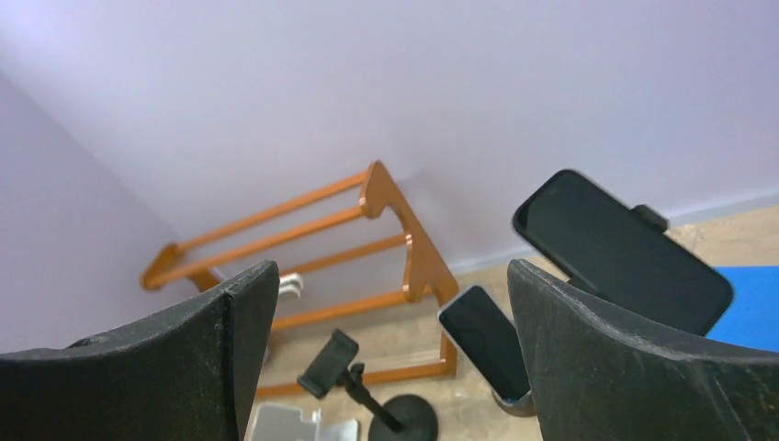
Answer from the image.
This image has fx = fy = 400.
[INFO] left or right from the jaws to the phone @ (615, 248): right
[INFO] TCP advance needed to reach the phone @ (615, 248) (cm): 9.1
